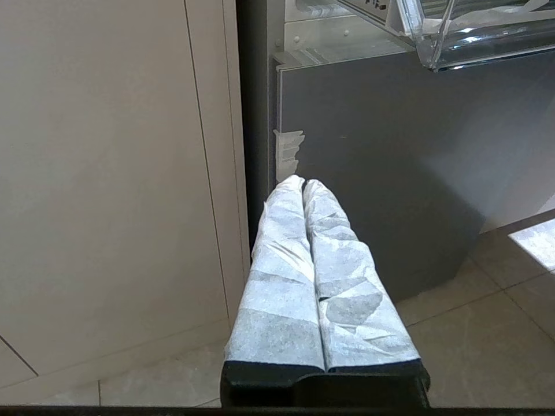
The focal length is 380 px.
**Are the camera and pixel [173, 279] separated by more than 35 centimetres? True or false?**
true

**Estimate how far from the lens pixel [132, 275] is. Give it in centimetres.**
It's roughly 75.4 centimetres from the lens.

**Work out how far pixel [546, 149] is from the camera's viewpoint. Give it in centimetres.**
It's about 109.5 centimetres away.

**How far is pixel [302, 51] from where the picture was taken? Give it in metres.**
It's about 0.548 metres away.

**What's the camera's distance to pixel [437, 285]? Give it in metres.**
1.201 metres, roughly.

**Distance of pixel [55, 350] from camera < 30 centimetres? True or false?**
false

